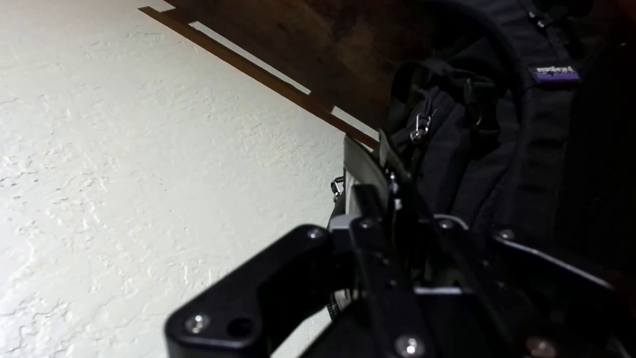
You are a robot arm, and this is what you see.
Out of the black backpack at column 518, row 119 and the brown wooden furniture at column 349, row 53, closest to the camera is the black backpack.
